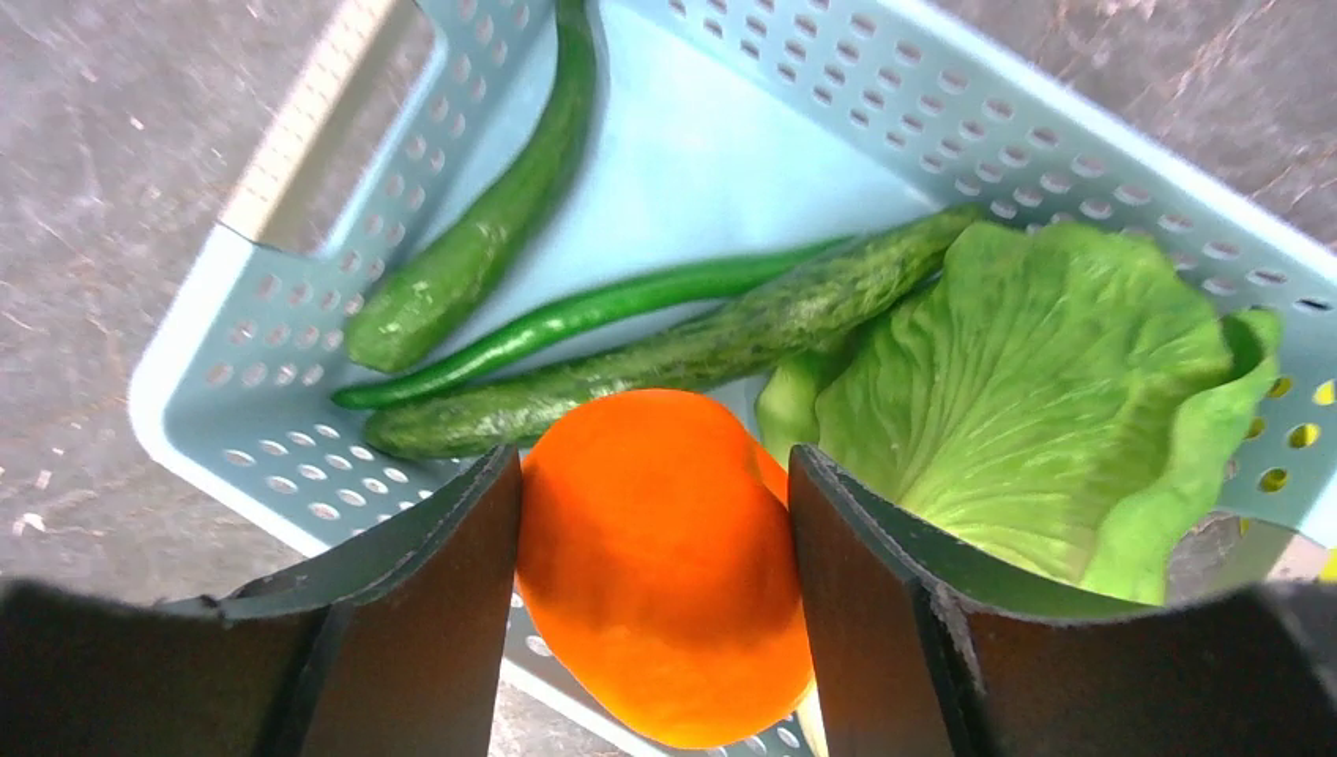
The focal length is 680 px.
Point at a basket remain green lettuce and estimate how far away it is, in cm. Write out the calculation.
Pixel: (1033, 402)
Opposite edges: (883, 314), (1224, 466)
Span in pixels = sqrt((1224 - 883)^2 + (466 - 314)^2) = 373 px
Physical span: about 9.8 cm
Distance from the camera = focal length * physical span / span in pixels = 680 * 9.8 / 373 = 17.9 cm
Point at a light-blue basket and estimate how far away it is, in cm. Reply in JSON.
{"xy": [809, 119], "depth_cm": 25.5}
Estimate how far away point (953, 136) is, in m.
0.213
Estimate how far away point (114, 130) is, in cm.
26.7
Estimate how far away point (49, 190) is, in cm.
26.8
